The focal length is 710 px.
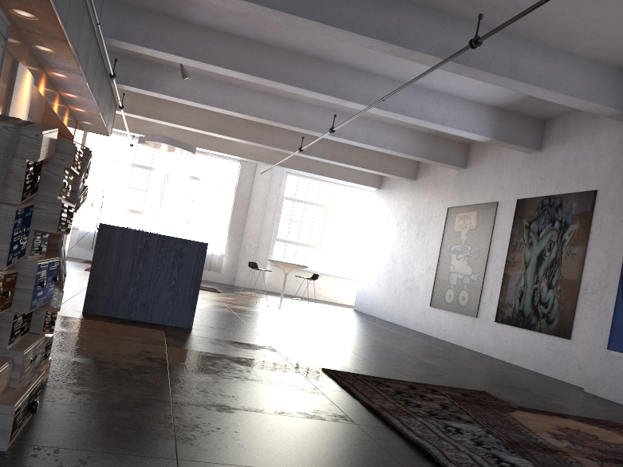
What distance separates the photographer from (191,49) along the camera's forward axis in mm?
10202

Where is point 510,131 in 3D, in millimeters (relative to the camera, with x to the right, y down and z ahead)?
(3190, -1651, 11229)

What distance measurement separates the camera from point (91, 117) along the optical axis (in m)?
12.3

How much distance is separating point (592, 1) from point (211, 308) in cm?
711

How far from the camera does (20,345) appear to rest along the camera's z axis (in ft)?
10.4

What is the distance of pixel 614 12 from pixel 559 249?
4091 mm

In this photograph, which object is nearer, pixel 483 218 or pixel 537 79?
pixel 537 79

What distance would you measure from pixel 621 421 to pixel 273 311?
752 cm

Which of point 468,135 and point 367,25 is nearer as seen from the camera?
point 367,25

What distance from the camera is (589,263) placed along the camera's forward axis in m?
9.39

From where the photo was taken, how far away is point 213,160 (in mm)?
21588

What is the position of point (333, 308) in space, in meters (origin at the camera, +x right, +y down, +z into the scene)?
(0.56, 1.95, 18.18)

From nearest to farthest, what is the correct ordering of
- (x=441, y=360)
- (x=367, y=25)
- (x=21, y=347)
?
(x=21, y=347) < (x=367, y=25) < (x=441, y=360)

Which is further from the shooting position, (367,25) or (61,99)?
(61,99)

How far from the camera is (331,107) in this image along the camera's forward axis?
13467 mm

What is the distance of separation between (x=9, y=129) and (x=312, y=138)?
13.9 m

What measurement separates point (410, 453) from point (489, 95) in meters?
7.93

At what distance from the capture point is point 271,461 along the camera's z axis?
10.3 ft

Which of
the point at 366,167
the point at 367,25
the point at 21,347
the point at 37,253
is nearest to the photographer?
the point at 21,347

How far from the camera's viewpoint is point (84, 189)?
4005 millimetres

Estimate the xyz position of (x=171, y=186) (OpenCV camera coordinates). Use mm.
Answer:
(-4079, -1356, 21305)

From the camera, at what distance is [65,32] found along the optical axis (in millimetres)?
7175

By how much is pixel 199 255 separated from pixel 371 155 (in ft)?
31.2
